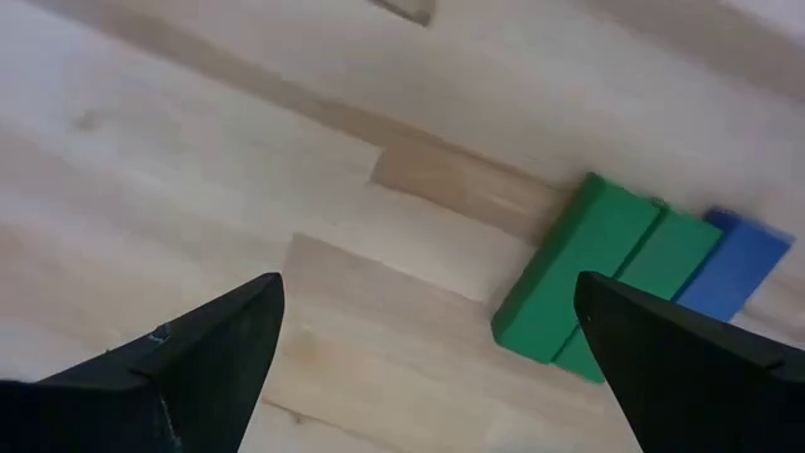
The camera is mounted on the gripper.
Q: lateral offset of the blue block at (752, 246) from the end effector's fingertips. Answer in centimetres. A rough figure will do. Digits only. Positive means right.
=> +11
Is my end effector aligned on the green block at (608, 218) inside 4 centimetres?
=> No
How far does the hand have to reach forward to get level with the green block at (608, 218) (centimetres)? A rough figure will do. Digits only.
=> 4
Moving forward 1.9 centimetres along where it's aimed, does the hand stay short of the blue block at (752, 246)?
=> Yes
